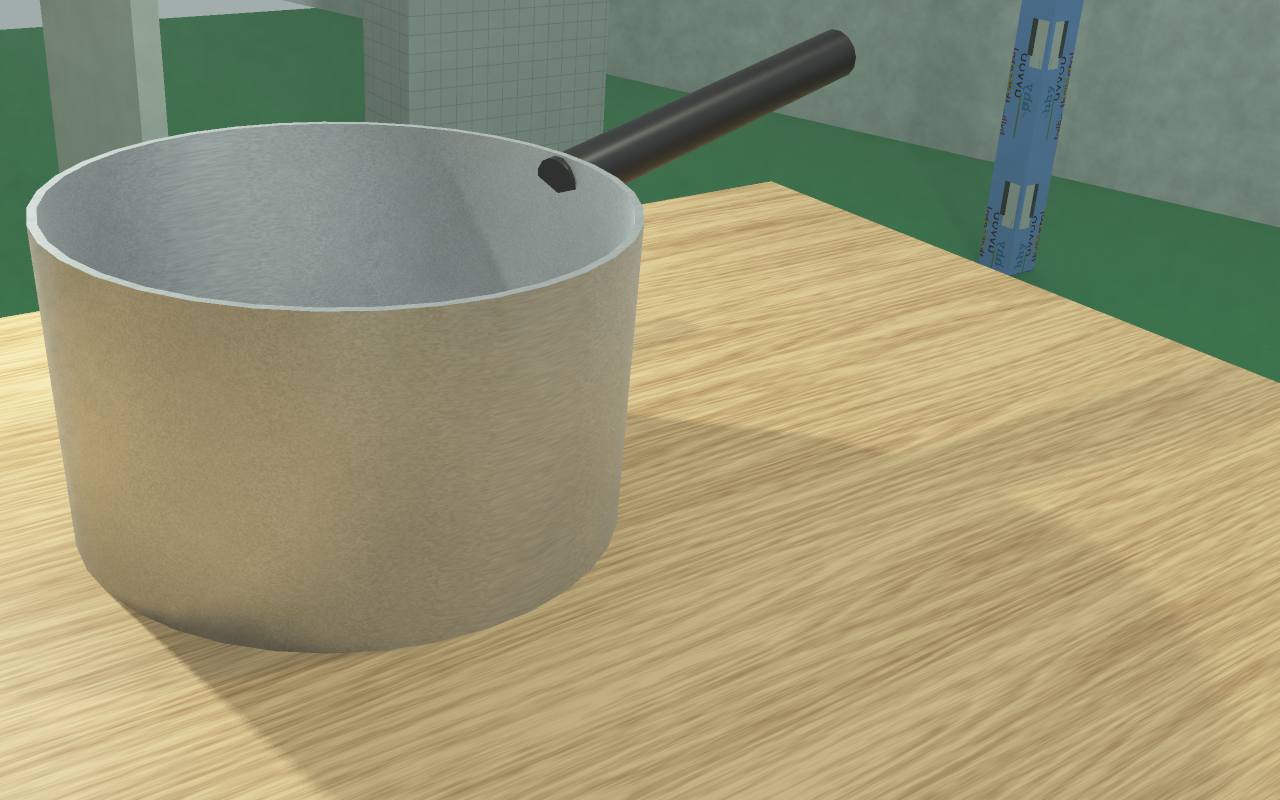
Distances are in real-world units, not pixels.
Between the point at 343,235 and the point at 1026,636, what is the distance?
308 millimetres

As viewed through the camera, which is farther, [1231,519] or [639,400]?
[639,400]

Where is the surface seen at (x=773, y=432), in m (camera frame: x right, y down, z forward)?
(0.056, 0.014, 0.609)

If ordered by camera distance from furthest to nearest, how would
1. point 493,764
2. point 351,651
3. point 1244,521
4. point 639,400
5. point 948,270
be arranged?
point 948,270 > point 639,400 > point 1244,521 > point 351,651 > point 493,764

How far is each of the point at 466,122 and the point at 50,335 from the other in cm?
272.1

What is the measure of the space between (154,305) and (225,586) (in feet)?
0.299

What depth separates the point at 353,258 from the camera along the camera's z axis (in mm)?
597

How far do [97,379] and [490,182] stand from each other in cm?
19.5

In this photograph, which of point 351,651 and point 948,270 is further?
point 948,270

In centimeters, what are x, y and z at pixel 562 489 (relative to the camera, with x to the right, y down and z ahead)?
(-2.5, 2.9, 46.8)

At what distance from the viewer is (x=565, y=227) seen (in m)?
0.560

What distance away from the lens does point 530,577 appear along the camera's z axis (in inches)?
18.55

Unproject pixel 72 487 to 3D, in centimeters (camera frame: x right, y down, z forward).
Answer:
(-18.5, 2.9, 47.5)

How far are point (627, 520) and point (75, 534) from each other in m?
0.191

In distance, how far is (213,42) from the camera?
4.455 meters

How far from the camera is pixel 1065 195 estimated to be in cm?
350.8

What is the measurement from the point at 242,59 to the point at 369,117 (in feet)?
4.347

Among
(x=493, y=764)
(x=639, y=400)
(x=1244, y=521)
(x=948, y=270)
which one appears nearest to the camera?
(x=493, y=764)

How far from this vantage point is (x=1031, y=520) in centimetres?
55.4

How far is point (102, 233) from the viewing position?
0.521m

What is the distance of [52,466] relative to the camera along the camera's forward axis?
54.6 centimetres

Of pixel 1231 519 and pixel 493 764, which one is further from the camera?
pixel 1231 519

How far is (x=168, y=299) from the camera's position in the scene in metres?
0.403
